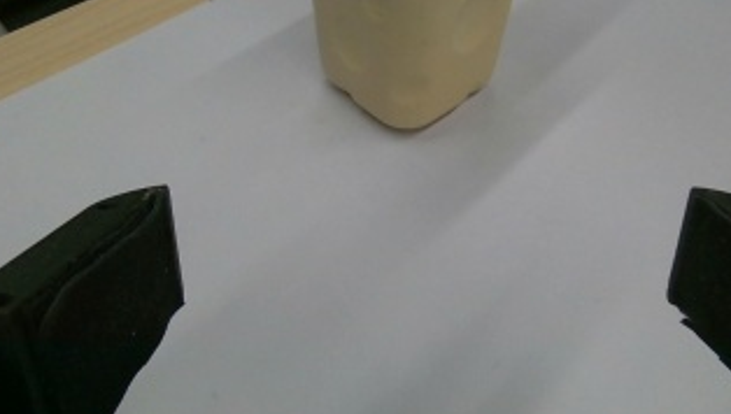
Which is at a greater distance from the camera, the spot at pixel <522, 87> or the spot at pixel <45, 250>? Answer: The spot at pixel <522, 87>, I'd say.
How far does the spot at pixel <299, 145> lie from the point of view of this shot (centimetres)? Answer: That's 27 centimeters.
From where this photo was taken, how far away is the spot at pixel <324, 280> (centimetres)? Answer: 22 centimeters.
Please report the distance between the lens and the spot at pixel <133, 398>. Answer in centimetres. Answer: That's 19 centimeters.
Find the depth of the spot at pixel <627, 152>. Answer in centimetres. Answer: I'd say 26 centimeters.
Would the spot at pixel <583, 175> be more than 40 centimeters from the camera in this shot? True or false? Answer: False.
